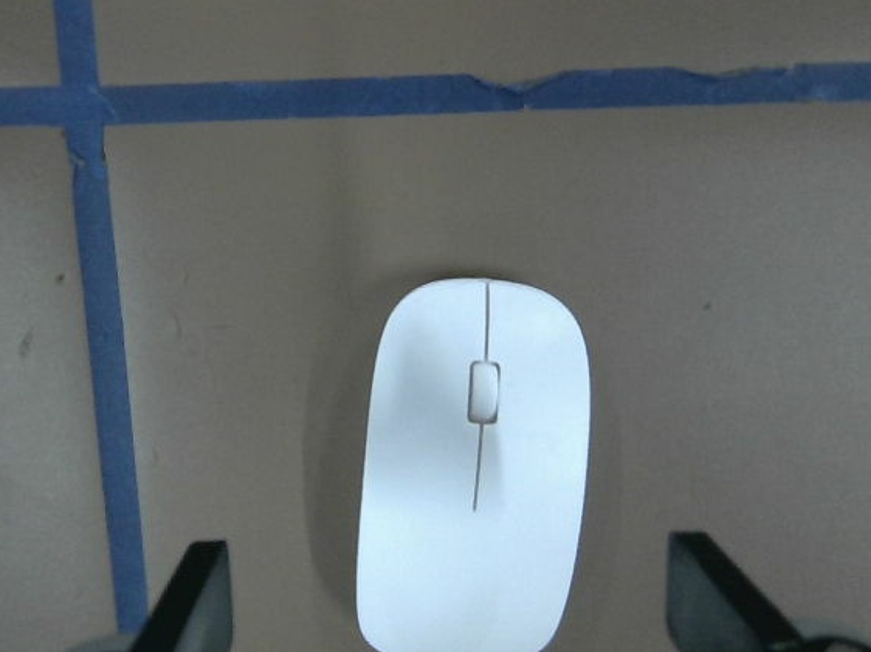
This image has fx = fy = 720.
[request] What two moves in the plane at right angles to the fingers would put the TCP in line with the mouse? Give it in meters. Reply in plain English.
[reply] 0.011 metres to the right and 0.023 metres up.
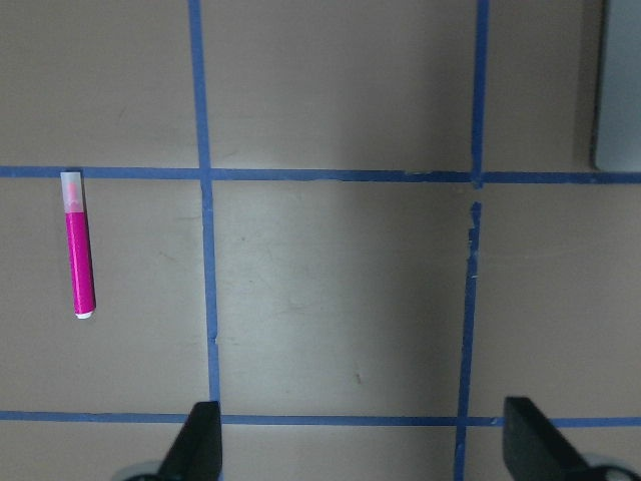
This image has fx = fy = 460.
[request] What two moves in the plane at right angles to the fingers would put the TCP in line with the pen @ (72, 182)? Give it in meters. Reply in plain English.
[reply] 0.236 metres to the left and 0.081 metres up.
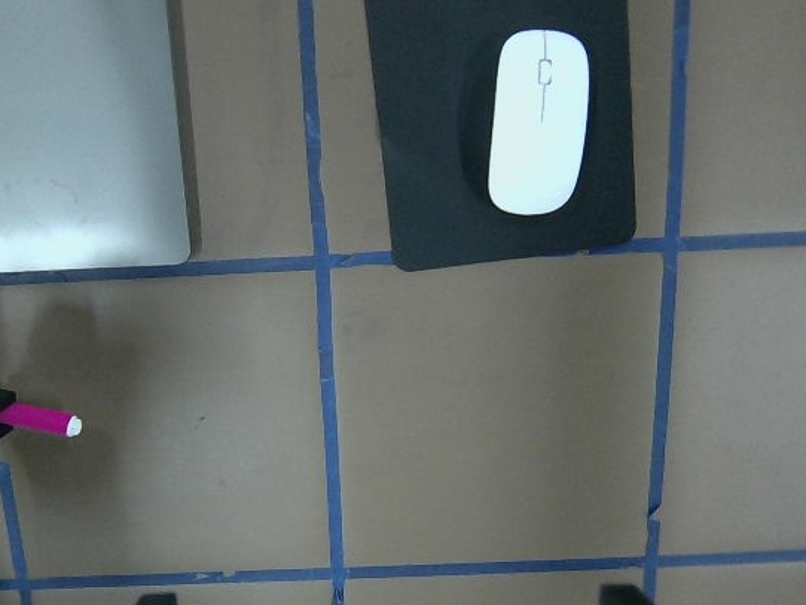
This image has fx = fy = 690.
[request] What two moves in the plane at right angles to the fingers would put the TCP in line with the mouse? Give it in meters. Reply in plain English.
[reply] 0.117 metres to the right and 0.178 metres up.
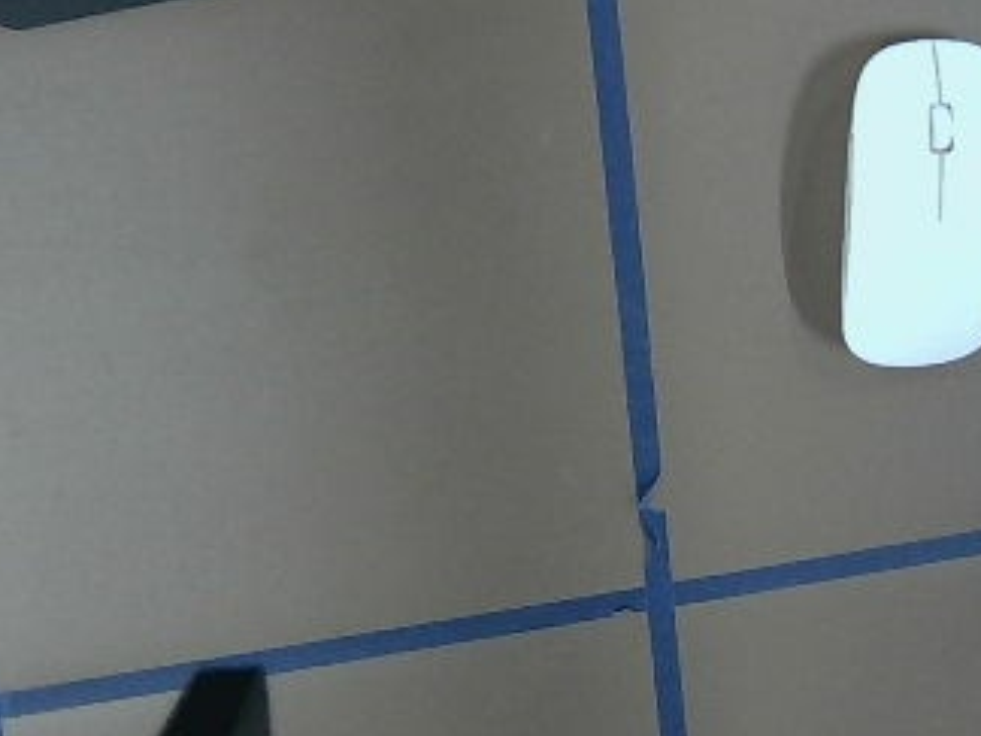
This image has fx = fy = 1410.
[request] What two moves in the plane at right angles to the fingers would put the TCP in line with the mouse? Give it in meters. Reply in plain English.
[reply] 0.101 metres to the right and 0.005 metres up.
